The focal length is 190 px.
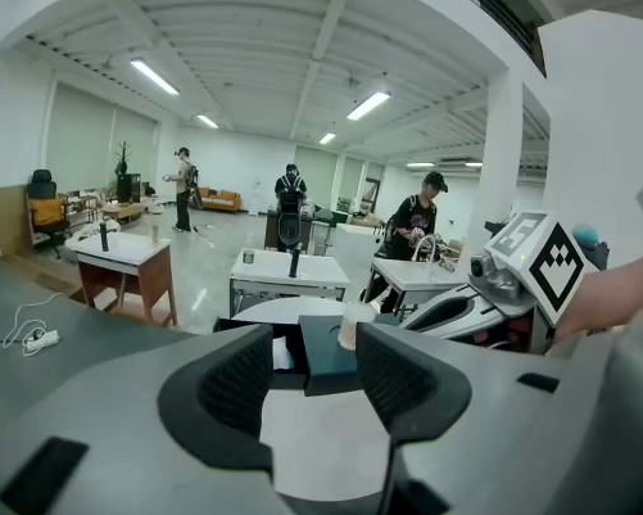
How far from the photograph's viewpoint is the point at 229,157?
4.418 metres

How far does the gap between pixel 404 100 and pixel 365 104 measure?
0.779 metres

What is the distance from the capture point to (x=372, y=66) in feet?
5.651

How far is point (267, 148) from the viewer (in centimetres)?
450.1

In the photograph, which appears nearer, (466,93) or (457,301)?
(457,301)

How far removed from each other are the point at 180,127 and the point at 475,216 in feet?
21.969

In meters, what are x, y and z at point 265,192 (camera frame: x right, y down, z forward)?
(-1.498, -1.720, 4.828)

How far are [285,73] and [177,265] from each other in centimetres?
328.0

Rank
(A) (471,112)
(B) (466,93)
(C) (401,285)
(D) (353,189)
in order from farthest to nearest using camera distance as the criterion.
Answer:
(D) (353,189) → (A) (471,112) → (B) (466,93) → (C) (401,285)

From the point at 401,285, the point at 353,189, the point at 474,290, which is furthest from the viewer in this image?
the point at 353,189

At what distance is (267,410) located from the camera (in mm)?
303

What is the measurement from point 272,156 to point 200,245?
3013mm

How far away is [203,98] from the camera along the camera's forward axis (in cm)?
295.3

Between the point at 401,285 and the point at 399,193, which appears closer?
the point at 401,285

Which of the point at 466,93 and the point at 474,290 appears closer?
the point at 474,290

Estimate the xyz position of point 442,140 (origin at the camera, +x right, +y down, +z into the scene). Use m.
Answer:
(2.866, -2.640, 3.659)

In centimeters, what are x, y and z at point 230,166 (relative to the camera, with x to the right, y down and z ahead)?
(-242.4, -238.3, 449.8)

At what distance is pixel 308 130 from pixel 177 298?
470.1 cm

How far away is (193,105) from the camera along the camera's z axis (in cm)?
331.9

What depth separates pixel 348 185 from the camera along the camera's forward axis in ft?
15.309

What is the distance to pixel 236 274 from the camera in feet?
3.432

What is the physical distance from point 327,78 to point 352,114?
2.585 ft

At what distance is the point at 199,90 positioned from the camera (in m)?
2.595
